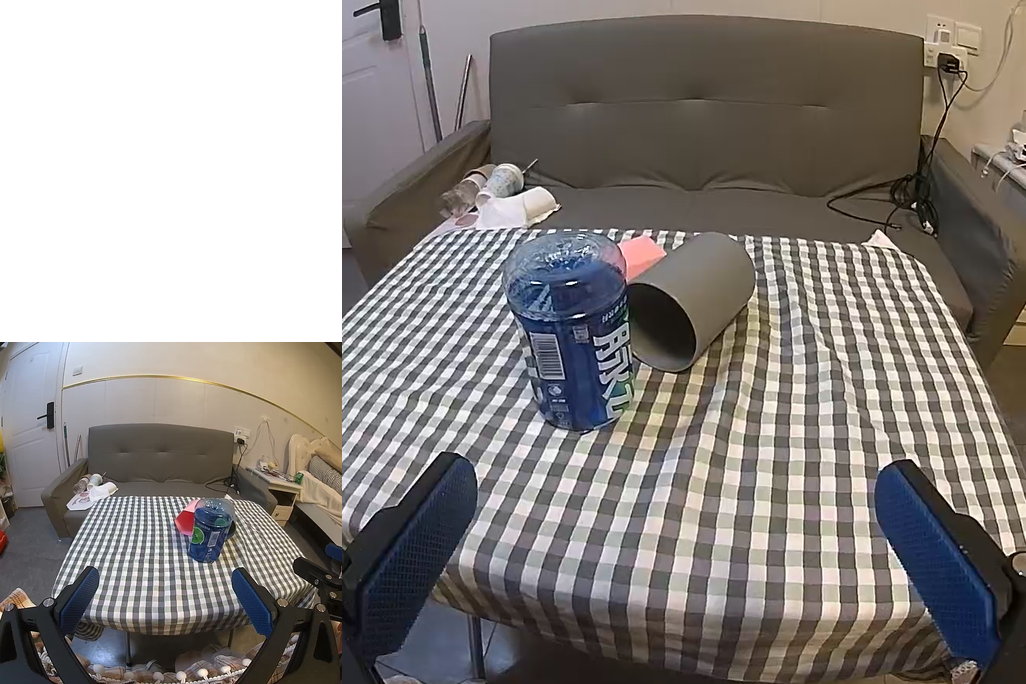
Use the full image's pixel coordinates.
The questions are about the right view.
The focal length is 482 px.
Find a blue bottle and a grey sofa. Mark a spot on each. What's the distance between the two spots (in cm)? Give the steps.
Blue bottle: at (573, 332), depth: about 25.0 cm
Grey sofa: at (709, 140), depth: about 113.7 cm
Difference across the image: about 47.2 cm
Depth difference = 113.7 - 25.0 = 88.7 cm
Straight-line distance = sqrt(difference across the image^2 + depth difference^2) = sqrt(47.2^2 + 88.7^2) = 100.5 cm
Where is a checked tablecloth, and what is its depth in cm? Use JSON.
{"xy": [756, 443], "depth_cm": 28.7}
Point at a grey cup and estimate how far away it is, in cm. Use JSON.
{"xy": [690, 299], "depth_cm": 31.0}
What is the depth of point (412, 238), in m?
0.97
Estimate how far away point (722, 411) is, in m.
0.30
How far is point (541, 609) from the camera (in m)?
0.21
